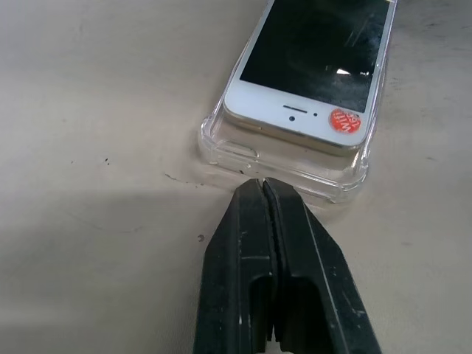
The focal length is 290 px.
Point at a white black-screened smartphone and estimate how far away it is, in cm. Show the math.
Position in the image: (314, 62)
Edges: (245, 50), (381, 77)
Size in pixels = sqrt((381 - 245)^2 + (77 - 50)^2) = 139 px
Actual size: about 5.5 cm
Distance from the camera = focal length * actual size / size in pixels = 290 * 5.5 / 139 = 11.5 cm
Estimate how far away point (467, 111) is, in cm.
12.1
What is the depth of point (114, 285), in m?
0.090
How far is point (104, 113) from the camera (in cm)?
11.9
